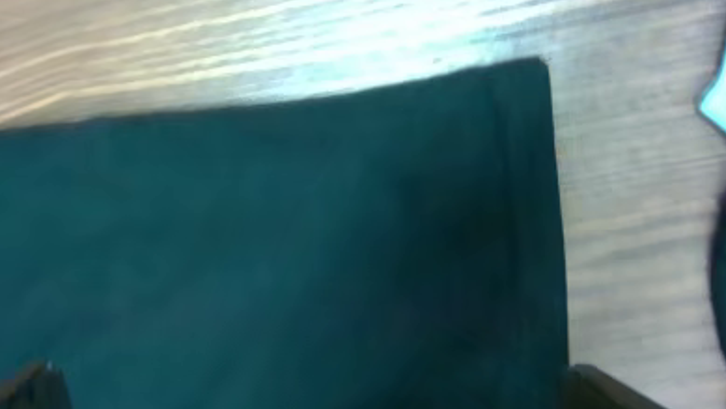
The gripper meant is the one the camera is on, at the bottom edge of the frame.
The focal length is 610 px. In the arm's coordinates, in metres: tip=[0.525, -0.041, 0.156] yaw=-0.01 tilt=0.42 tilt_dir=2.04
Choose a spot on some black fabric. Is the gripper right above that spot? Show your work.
Black fabric: pixel (273, 267)
Where the gripper would land: (387, 234)
Error right in the image ≈ -0.050 m
Error up in the image ≈ -0.017 m
Image right, in the arm's axes = (cos(yaw), sin(yaw)) = (cos(-0.01), sin(-0.01)) = (1.000, -0.010)
Image up, in the arm's axes = (-sin(yaw), cos(yaw)) = (0.010, 1.000)
Move = error right × image right + error up × image up = -0.050 × (1.000, -0.010) + (-0.017) × (0.010, 1.000) = (-0.050, -0.017) m
New position = tip + move = (0.525, -0.041) + (-0.050, -0.017) = (0.475, -0.058) m
Length of the move = √((-0.050)² + (-0.017)²) = 0.053 m
Lined up (within 0.02 m)? 0.053 ≥ 0.02, so no
